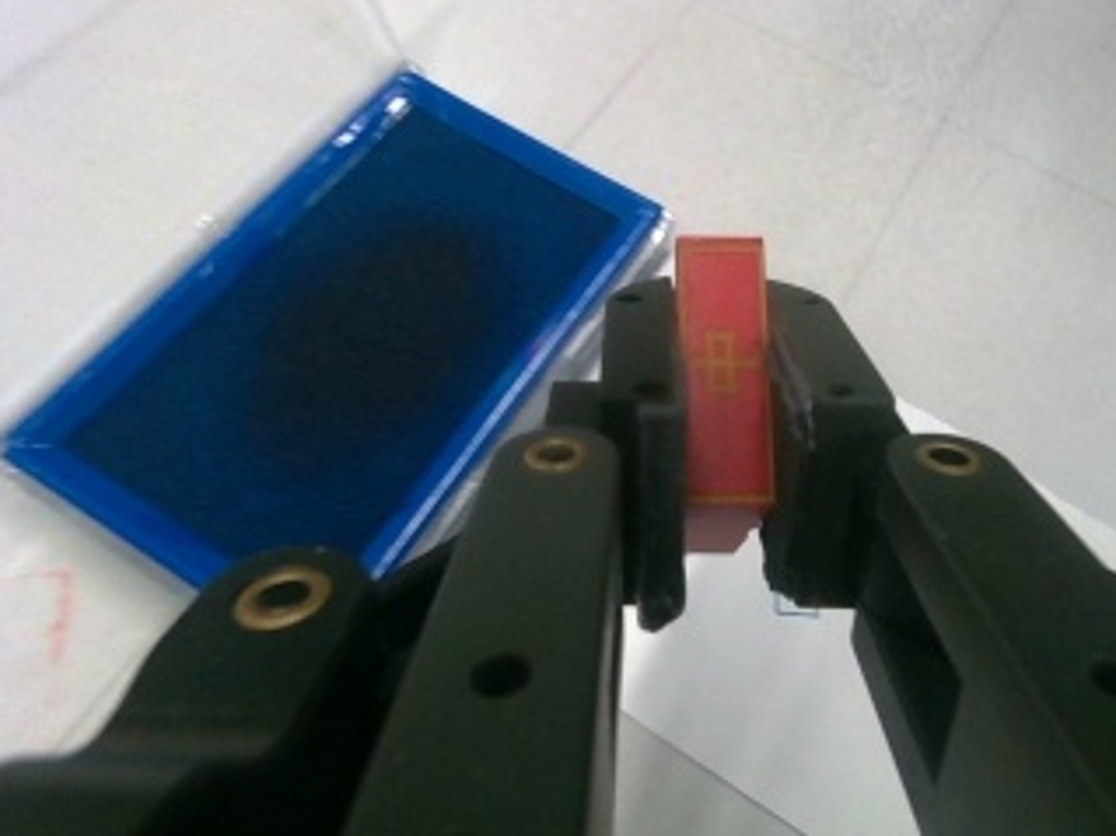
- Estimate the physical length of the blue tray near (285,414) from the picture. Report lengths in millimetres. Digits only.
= 132
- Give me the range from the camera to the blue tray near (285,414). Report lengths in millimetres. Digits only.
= 164
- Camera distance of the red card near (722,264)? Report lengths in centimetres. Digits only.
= 10.7
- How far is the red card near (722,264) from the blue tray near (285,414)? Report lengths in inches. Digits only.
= 4.3
